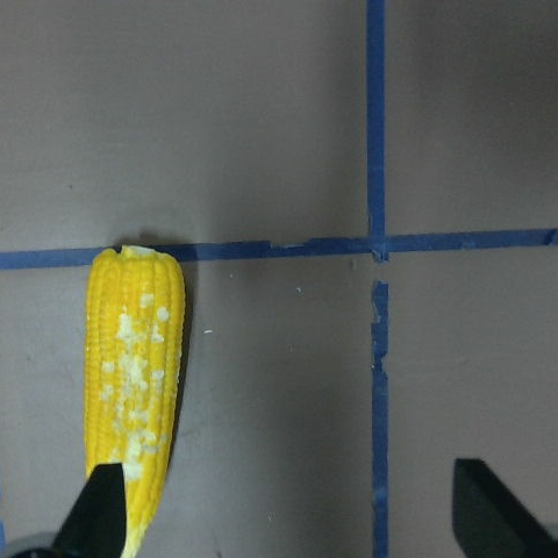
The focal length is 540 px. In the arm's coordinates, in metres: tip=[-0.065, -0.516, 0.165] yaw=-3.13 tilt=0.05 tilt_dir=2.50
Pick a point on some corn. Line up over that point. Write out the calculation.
Corn: pixel (137, 395)
Where the gripper would land: (254, 339)
Error right in the image ≈ -0.061 m
Error up in the image ≈ -0.014 m
Image right, in the arm's axes = (cos(yaw), sin(yaw)) = (cos(-3.13), sin(-3.13)) = (-1.000, -0.012)
Image up, in the arm's axes = (-sin(yaw), cos(yaw)) = (0.012, -1.000)
Move = error right · image right + error up · image up = -0.061 · (-1.000, -0.012) + (-0.014) · (0.012, -1.000) = (0.061, 0.015) m
Goal = tip + move = (-0.065, -0.516) + (0.061, 0.015) = (-0.004, -0.501) m
Length of the move = √(0.061² + 0.015²) = 0.063 m
Lined up before moving (within 0.02 m)? 0.063 ≥ 0.02, so no
